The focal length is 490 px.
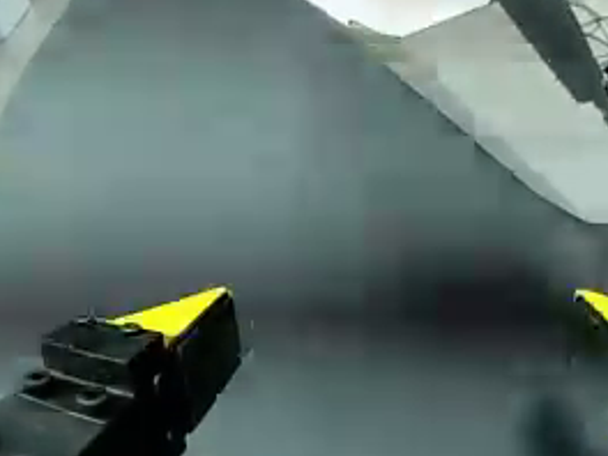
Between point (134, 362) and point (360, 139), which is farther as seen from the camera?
point (360, 139)

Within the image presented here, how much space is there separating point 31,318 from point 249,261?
20.9cm

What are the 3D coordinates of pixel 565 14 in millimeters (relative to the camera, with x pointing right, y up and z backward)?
(248, 200, -384)

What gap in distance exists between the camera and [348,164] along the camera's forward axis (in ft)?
1.178

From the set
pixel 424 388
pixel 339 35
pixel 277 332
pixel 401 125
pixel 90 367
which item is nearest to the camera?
pixel 90 367

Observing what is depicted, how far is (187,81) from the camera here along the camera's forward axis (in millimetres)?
461

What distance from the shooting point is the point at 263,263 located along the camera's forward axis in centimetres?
33.7

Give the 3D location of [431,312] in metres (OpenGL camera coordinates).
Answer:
(0.076, -0.053, -0.289)

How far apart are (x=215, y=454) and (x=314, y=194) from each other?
195 millimetres

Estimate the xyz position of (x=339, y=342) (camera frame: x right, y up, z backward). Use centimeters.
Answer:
(2.0, -7.1, -29.6)

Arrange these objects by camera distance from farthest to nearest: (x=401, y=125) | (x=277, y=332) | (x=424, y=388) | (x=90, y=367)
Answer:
(x=401, y=125)
(x=277, y=332)
(x=424, y=388)
(x=90, y=367)

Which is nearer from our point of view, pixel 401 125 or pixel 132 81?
pixel 401 125

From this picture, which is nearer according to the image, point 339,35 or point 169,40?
point 339,35

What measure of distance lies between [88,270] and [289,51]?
272 millimetres

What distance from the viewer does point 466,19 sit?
0.555 feet

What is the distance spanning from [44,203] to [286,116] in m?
0.255

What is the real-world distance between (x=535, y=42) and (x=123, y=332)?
416 mm

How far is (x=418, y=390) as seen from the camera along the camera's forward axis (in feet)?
0.881

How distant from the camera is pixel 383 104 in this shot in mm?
380

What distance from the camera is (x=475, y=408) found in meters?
0.253

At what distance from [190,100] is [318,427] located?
1.028 feet

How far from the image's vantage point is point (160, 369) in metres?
0.088

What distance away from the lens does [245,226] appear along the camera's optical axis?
1.171 feet
